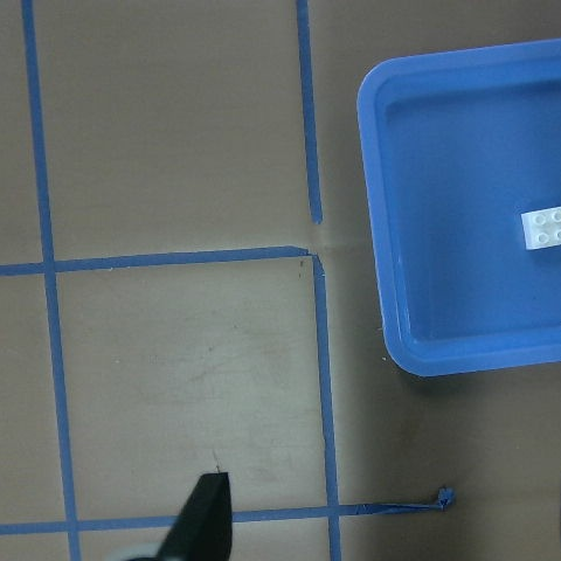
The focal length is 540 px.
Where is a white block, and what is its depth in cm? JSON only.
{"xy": [545, 227], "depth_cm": 46.3}
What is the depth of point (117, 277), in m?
0.488
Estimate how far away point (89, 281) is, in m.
0.488
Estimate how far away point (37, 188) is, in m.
0.483
